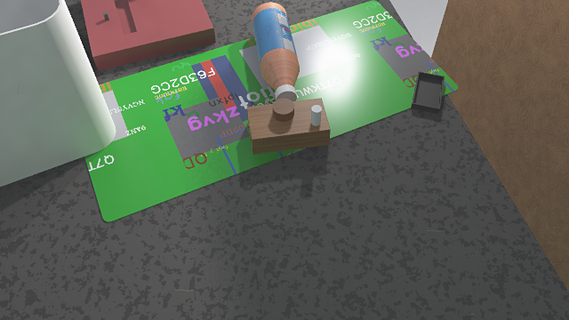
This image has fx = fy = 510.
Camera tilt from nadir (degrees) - 37 degrees
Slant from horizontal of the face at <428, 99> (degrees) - 0 degrees
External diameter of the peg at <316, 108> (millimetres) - 14 millimeters
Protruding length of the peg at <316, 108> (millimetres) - 27 millimeters
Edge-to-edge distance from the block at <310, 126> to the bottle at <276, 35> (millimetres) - 11 millimeters
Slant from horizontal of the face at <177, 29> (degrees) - 0 degrees
